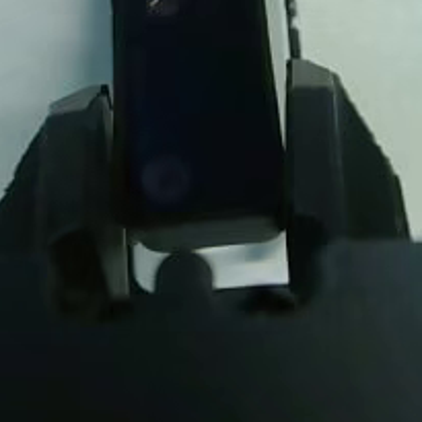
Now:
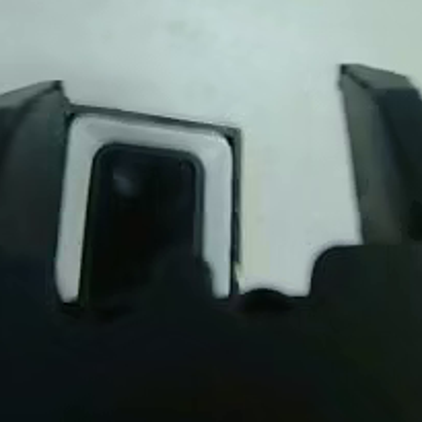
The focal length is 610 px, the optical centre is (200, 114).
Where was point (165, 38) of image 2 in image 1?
out of view
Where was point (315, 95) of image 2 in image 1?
out of view
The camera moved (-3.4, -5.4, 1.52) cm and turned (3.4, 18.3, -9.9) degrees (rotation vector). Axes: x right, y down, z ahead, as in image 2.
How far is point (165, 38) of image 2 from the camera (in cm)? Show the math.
In image 1: out of view, so can't triangulate
Estimated depth ~ 17.8 cm
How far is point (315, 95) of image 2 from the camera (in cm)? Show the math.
In image 1: out of view, so can't triangulate
Estimated depth ~ 19.6 cm
